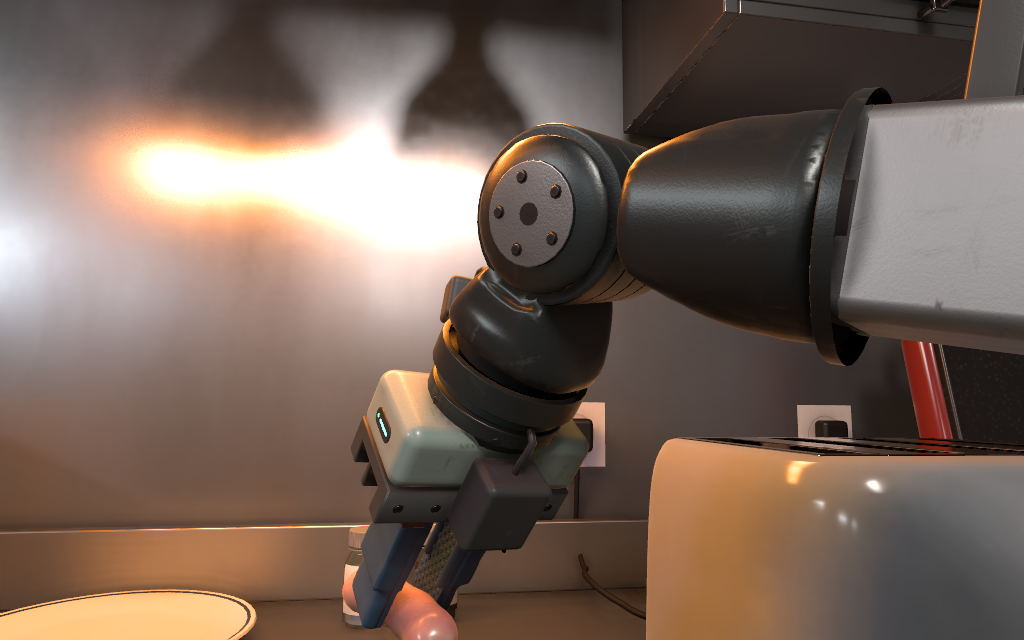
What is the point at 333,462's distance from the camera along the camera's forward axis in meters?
0.760

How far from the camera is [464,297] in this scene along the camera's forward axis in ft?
0.886

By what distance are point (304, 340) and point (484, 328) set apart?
56.1cm

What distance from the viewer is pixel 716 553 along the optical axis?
389 mm

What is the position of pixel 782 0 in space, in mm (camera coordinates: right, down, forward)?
(250, -295, 610)

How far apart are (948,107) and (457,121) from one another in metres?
0.720

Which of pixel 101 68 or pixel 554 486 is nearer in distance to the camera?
pixel 554 486

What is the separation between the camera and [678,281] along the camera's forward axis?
0.688ft

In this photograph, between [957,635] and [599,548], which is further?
[599,548]

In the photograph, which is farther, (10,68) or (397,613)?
(10,68)

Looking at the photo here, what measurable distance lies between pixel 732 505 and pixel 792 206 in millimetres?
245

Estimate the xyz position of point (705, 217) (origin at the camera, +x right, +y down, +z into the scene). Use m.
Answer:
(0.058, -0.031, 0.197)

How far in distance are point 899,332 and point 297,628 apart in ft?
2.028

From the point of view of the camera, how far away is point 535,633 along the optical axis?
0.626 metres

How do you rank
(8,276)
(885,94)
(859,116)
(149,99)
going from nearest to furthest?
1. (859,116)
2. (885,94)
3. (8,276)
4. (149,99)

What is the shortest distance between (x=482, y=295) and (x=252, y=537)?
0.585 m

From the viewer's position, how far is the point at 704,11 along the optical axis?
2.092 feet

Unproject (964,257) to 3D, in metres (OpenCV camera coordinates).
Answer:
(0.111, -0.015, 0.162)

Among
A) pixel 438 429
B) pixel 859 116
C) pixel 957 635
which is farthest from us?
pixel 957 635

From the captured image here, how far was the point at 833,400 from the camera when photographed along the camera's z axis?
0.875 meters

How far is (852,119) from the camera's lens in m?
0.176

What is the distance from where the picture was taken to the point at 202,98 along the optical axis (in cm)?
78.6

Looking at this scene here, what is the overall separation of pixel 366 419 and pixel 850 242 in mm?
214
